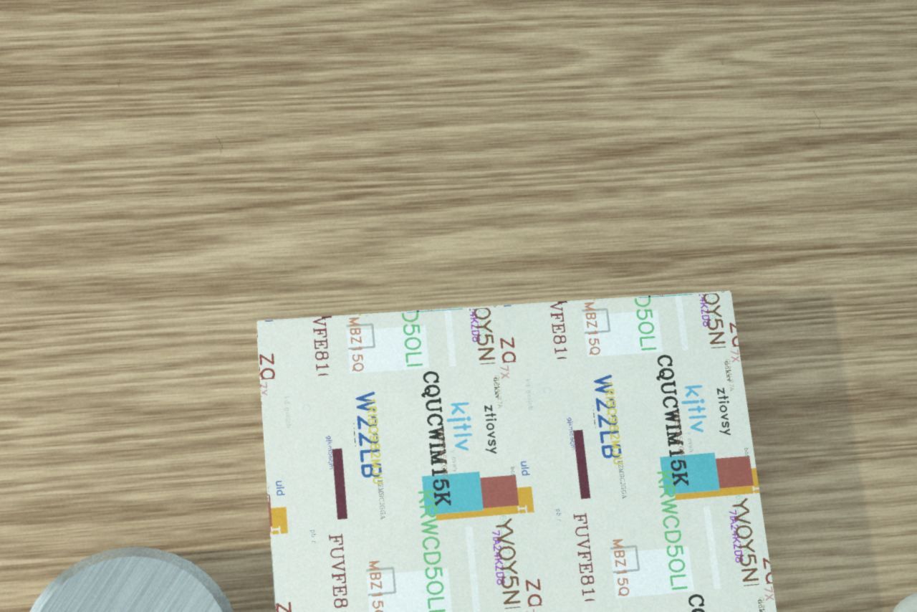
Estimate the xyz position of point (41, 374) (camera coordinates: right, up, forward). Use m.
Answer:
(-0.174, -0.029, 0.615)

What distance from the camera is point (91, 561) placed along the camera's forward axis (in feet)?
1.86

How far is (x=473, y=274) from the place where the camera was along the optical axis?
65.0 centimetres

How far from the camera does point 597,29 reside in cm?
68.6

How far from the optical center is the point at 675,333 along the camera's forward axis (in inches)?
24.76

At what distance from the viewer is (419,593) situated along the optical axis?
58.9 centimetres

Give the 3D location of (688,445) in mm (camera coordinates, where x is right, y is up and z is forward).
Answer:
(96, -58, 618)

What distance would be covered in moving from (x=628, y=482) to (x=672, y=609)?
5.4cm

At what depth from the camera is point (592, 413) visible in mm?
616

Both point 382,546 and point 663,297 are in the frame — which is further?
point 663,297

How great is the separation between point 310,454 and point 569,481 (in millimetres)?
107

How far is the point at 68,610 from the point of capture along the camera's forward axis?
560 mm

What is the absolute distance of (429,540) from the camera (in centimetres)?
59.4

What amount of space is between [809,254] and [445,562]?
0.22m

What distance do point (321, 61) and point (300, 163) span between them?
0.05 meters

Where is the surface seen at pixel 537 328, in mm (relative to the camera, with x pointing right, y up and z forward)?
(33, -10, 621)

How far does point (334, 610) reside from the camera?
583 millimetres

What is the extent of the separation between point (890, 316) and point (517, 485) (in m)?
0.20

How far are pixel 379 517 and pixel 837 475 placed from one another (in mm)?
207
